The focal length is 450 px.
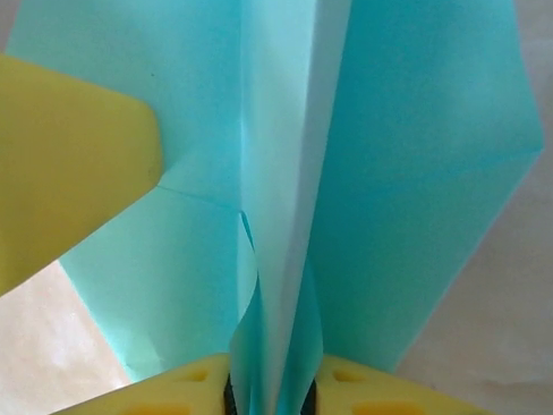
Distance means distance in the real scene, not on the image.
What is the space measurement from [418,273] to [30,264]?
7.2 centimetres

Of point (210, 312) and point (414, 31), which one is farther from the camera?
point (210, 312)

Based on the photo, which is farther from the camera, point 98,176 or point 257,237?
point 257,237

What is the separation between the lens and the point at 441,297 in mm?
93

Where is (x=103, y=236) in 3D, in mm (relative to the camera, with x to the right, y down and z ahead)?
(-46, 8, 119)

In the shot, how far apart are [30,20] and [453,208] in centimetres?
11.1

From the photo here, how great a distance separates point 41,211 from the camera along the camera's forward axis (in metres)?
0.062

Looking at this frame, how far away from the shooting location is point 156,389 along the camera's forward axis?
0.073 m

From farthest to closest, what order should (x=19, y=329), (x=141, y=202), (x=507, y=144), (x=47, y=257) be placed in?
(x=19, y=329) → (x=141, y=202) → (x=507, y=144) → (x=47, y=257)

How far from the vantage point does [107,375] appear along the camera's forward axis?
0.138 m

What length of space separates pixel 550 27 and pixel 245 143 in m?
0.062

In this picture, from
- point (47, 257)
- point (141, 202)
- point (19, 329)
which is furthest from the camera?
point (19, 329)

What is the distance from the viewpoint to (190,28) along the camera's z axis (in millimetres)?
97

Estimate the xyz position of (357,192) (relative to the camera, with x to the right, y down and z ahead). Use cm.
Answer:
(1.7, -0.3, 9.6)

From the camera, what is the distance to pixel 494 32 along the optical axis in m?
0.082

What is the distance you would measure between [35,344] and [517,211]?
0.497 feet

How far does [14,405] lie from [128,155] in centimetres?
13.6

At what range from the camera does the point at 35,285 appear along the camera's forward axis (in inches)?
5.79

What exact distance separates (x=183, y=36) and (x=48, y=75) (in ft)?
0.135

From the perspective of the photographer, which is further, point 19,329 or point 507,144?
point 19,329

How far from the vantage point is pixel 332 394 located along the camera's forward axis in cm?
7.2

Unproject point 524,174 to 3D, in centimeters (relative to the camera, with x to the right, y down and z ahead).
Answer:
(4.7, -0.6, 8.4)

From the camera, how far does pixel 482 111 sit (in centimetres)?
8.5
